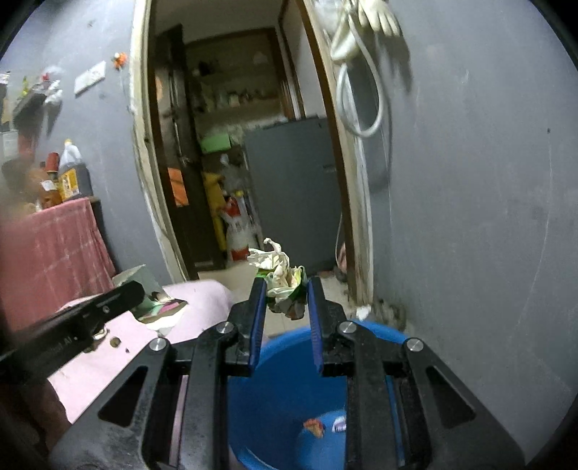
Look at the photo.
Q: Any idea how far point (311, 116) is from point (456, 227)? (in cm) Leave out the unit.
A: 86.6
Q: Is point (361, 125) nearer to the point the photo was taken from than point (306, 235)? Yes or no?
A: yes
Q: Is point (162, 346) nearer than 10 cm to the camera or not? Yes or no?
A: yes
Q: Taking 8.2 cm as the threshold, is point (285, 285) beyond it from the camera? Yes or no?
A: yes
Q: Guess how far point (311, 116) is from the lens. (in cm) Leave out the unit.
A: 102.9
